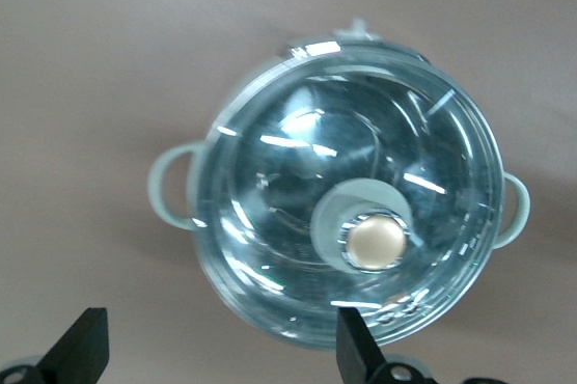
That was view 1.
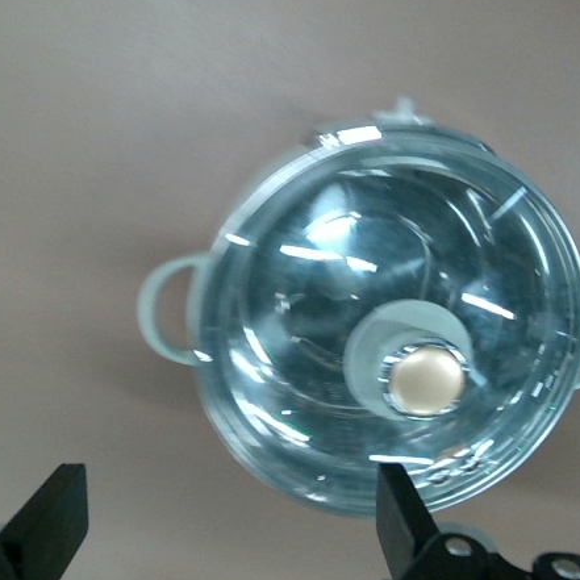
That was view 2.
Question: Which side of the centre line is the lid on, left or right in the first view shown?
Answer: Right

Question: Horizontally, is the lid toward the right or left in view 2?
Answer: Right

